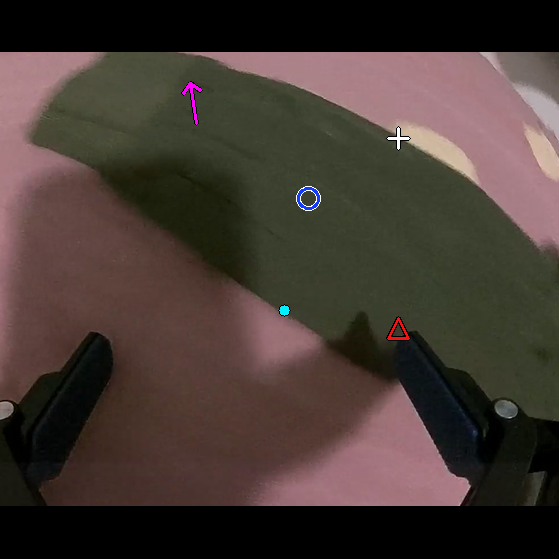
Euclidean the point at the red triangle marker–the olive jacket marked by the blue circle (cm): 7.3
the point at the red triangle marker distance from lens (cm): 15.4
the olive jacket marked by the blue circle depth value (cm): 15.9
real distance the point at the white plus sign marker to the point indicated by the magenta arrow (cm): 13.0
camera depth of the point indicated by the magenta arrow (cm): 16.6
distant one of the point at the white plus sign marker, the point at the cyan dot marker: point at the white plus sign marker
